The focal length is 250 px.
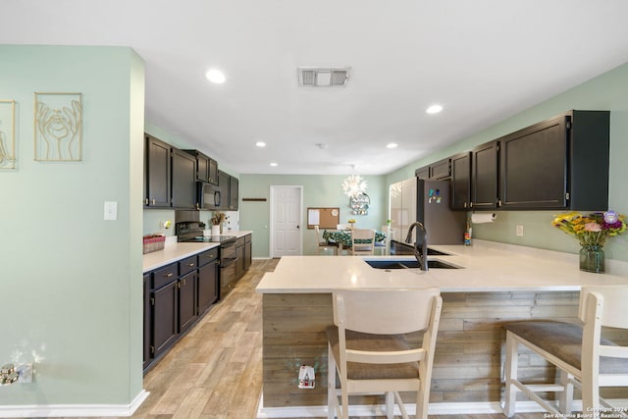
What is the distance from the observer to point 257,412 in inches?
65.2

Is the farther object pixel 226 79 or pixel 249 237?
pixel 249 237

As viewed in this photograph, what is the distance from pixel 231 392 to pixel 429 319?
1604 mm

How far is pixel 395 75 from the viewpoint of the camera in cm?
193

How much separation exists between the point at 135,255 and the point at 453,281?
7.00 ft

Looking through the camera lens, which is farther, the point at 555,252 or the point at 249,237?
the point at 249,237

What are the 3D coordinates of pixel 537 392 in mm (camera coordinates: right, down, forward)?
(1475, 1206, 1646)

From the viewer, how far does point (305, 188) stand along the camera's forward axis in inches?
278

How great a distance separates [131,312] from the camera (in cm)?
166

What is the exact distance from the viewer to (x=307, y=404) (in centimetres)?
166

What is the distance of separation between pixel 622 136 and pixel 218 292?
4.42m

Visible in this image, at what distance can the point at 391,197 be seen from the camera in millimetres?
4484

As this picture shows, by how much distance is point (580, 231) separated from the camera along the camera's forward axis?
185 cm

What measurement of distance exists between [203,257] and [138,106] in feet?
6.21

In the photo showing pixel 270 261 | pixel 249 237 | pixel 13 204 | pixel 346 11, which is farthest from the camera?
pixel 270 261

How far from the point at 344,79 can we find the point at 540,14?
1158mm

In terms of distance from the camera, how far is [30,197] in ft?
5.29

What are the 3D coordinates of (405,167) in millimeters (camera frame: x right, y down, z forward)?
(2072, -953, 5629)

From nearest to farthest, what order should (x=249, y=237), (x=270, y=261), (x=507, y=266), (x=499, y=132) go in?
(x=507, y=266)
(x=499, y=132)
(x=249, y=237)
(x=270, y=261)

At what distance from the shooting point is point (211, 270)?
337cm

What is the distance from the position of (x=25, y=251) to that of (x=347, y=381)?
7.03 ft

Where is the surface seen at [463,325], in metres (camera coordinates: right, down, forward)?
(1.01, 0.78, 1.68)
